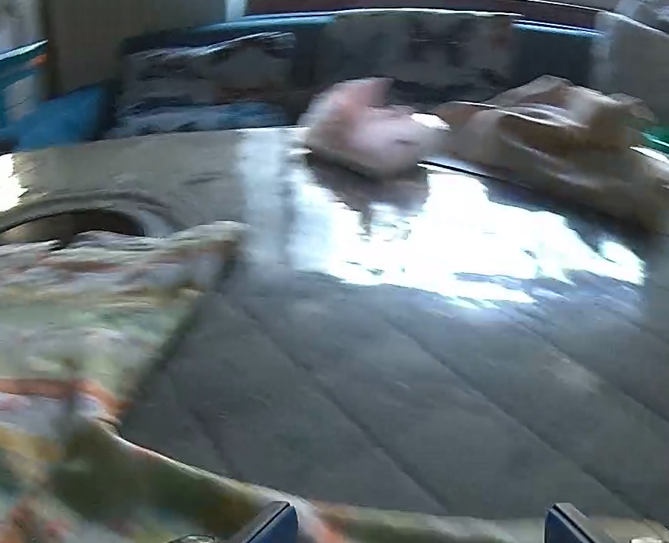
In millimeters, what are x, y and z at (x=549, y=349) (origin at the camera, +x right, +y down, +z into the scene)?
(108, 38, 276)

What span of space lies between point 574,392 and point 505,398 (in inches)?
1.34

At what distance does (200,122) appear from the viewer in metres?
1.77

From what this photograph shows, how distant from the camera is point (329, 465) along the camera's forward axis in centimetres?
21.8

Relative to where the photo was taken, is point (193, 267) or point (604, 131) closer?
point (193, 267)

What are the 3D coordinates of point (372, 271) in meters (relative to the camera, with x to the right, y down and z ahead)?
(0.023, 0.000, 0.353)

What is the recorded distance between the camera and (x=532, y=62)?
1806 millimetres

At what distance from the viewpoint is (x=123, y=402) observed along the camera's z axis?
0.25 metres

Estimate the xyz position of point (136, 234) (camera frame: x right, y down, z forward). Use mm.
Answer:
(-155, -33, 436)

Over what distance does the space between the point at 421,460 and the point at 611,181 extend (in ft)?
1.08

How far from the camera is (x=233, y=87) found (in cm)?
188.0

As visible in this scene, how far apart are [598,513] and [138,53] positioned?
212.3 cm

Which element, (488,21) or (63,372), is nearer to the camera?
(63,372)

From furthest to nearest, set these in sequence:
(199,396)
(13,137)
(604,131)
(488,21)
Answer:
(488,21) → (13,137) → (604,131) → (199,396)

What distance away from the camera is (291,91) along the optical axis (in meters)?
1.94

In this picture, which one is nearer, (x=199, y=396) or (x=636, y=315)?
(x=199, y=396)

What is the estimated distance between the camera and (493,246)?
0.38 meters

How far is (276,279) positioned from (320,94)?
165.6 centimetres

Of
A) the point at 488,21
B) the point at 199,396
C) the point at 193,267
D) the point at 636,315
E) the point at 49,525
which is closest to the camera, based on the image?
the point at 49,525

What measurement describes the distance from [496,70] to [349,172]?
1.46 metres

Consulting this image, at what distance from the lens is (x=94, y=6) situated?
201.4 centimetres

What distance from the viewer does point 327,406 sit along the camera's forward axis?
24.9cm

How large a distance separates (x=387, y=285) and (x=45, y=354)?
201mm
